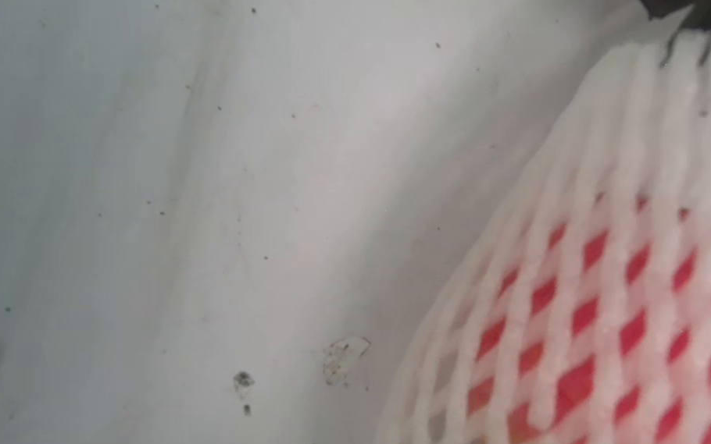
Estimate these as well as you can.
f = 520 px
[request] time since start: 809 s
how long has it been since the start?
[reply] 809 s
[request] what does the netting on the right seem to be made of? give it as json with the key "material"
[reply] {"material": "plastic foam"}
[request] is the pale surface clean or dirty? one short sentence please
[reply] it's a bit dirty, with specks and smudges on it.
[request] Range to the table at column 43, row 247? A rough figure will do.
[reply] roughly 14 cm
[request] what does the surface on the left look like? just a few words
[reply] pale grey-white with dark specks
